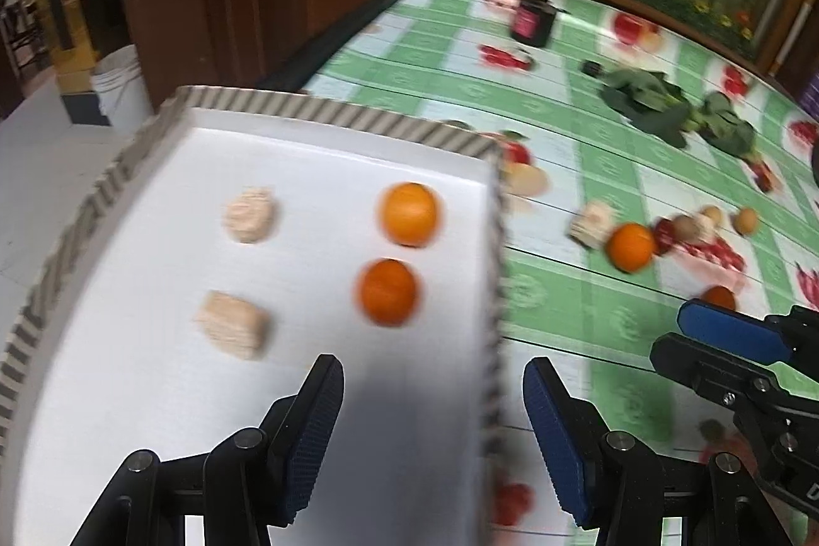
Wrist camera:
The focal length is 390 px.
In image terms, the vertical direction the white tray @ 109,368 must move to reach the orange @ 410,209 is up.
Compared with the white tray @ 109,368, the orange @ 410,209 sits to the right in the photo.
